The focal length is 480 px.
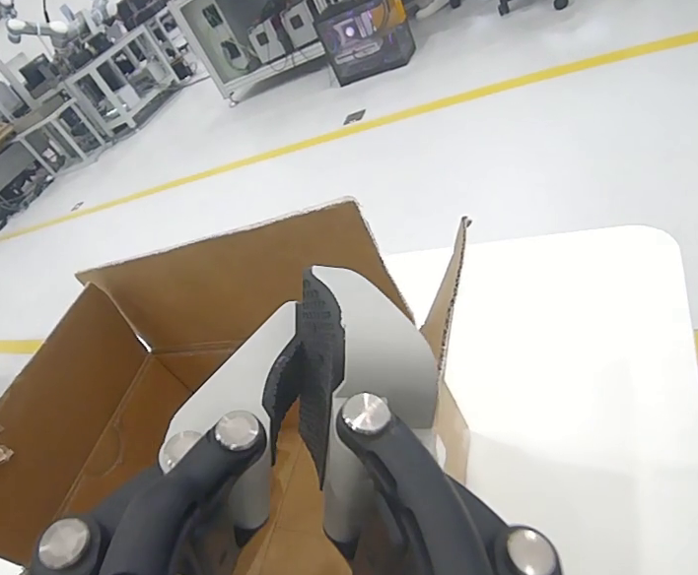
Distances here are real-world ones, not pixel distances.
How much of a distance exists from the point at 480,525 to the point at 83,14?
20.709 ft

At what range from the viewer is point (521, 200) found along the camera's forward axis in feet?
5.477

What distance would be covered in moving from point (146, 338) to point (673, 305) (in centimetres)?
53.4

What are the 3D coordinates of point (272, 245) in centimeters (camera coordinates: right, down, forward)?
(-6.1, -3.0, 35.3)

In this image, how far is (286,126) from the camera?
3.086 m

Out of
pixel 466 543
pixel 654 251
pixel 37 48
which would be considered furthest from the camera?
pixel 37 48

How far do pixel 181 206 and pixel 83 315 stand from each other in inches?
105.99

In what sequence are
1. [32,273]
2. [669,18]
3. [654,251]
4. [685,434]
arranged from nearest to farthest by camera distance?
[685,434] → [654,251] → [669,18] → [32,273]

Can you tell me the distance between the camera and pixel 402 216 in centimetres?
188.1

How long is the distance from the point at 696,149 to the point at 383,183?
110.9 cm

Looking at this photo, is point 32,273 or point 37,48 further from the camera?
point 37,48

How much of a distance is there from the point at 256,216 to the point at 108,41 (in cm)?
378.6

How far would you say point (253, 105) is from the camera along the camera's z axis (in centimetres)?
369.7

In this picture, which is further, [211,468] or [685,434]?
[685,434]

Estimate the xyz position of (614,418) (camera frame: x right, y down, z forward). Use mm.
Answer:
(231, 117, 420)

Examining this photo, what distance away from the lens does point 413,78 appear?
2770 millimetres

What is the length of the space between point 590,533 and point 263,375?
1.251 ft

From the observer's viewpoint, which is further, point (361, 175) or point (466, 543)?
point (361, 175)

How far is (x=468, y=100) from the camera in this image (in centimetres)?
232.1

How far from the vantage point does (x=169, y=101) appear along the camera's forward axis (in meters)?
5.154

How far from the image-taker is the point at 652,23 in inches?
84.35

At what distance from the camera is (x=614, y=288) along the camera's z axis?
0.510 m

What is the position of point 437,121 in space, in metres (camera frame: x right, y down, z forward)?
(0.398, -0.774, 2.288)
